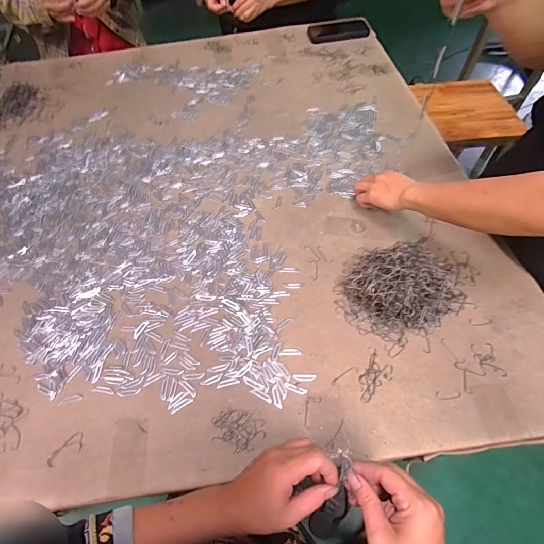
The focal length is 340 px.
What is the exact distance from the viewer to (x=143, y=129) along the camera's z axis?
871 mm

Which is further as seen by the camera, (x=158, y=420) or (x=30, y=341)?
(x=30, y=341)

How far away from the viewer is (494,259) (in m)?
0.612

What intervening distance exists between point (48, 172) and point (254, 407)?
0.707 meters

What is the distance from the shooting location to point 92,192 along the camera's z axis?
0.729 meters

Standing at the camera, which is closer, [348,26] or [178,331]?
[178,331]

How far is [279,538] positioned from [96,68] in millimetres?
1283

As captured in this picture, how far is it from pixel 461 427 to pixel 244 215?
1.643 ft

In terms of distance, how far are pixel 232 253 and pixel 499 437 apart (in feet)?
1.587

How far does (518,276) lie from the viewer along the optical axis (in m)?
0.595

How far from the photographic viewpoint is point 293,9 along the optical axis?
1209 mm

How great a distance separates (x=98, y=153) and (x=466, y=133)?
1014 millimetres

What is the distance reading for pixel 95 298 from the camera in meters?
0.572

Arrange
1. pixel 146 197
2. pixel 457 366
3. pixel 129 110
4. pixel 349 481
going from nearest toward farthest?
pixel 349 481, pixel 457 366, pixel 146 197, pixel 129 110

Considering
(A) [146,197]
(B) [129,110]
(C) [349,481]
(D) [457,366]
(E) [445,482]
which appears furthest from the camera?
(E) [445,482]

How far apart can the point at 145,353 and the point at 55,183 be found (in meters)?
0.493

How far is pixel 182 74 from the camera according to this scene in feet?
3.332

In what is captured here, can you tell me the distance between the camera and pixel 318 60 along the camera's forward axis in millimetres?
1029

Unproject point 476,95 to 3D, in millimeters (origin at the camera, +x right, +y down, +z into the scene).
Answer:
(656, -564, 1196)

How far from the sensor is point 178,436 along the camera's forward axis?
1.459 feet

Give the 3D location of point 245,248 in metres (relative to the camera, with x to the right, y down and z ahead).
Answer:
(-0.052, -0.040, 0.632)

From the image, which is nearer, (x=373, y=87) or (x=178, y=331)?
(x=178, y=331)

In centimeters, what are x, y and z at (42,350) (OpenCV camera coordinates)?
(-36.9, 12.7, 51.1)
